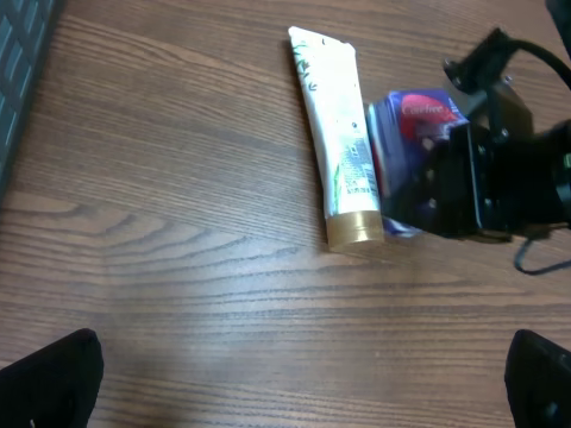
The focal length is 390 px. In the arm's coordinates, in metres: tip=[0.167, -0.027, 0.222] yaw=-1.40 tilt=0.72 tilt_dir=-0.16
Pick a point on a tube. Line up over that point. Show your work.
Tube: at (324, 55)
Going straight down, the gripper lands at: (217, 316)
Offset right in the image ≈ 0.083 m
Offset up in the image ≈ 0.234 m
Image right, in the arm's axes = (cos(yaw), sin(yaw)) = (cos(-1.40), sin(-1.40)) = (0.170, -0.985)
Image up, in the arm's axes = (-sin(yaw), cos(yaw)) = (0.985, 0.170)
Move = offset right * image right + offset up * image up = 0.083 * (0.170, -0.985) + 0.234 * (0.985, 0.170) = (0.245, -0.042) m
Target = tip + move = (0.167, -0.027) + (0.245, -0.042) = (0.412, -0.069) m
Distance to move = sqrt(0.245^2 + (-0.042)^2) = 0.249 m
Already lined up (within 0.02 m)? 0.249 >= 0.02, so no
